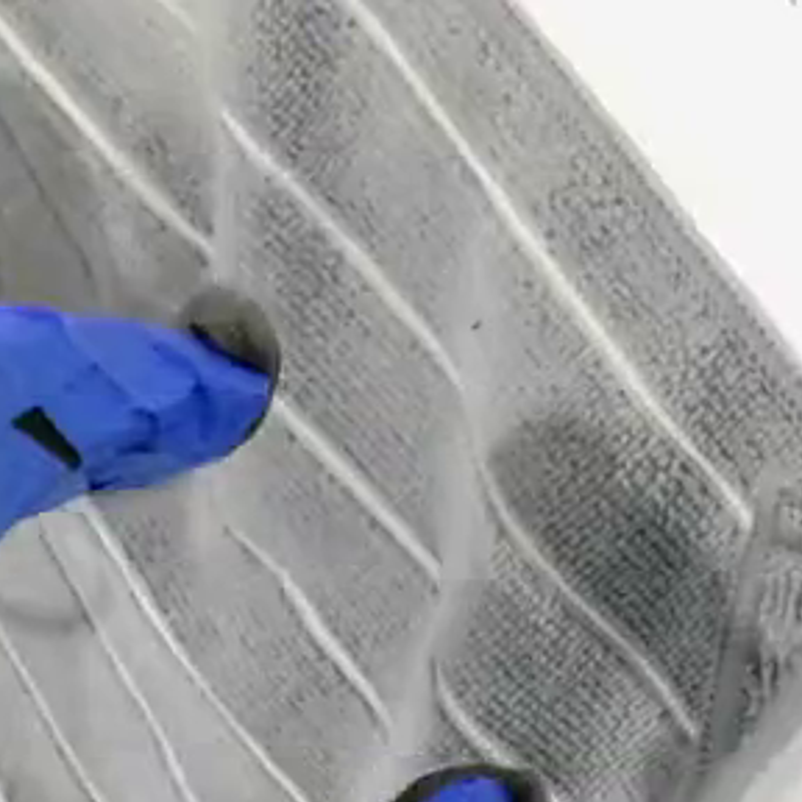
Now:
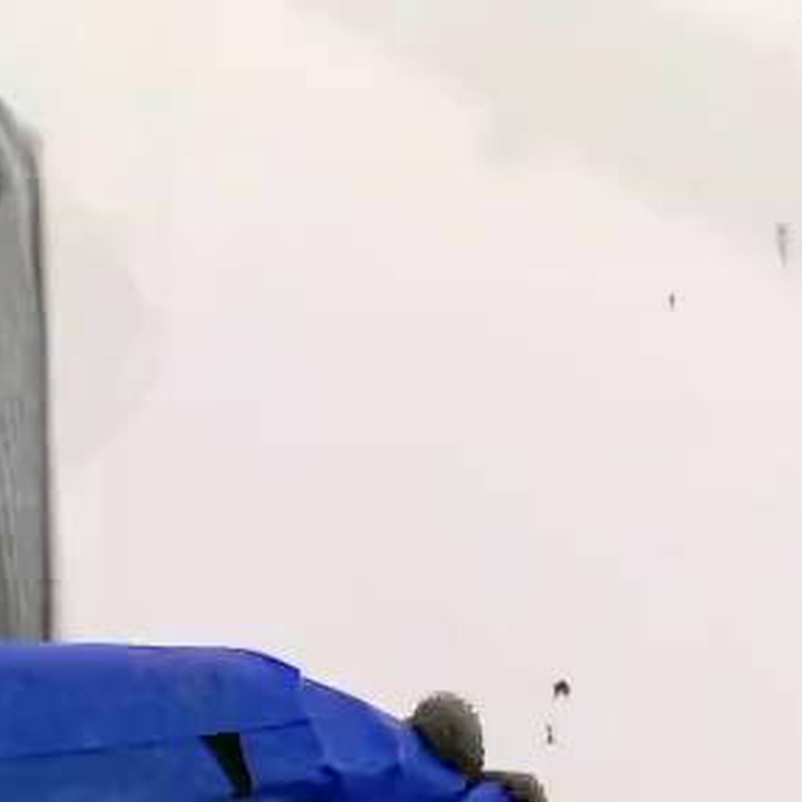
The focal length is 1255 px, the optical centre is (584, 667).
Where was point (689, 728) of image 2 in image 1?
out of view
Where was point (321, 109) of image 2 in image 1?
out of view
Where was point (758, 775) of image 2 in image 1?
out of view
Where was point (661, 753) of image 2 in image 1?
out of view
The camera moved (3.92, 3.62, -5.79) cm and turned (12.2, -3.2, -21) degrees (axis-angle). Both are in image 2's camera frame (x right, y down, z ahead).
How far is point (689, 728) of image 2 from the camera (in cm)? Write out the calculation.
Same point in image 1: out of view, so can't triangulate
Estimated depth ≈ 20.2 cm
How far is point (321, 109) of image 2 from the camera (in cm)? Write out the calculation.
Same point in image 1: out of view, so can't triangulate
Estimated depth ≈ 30.0 cm
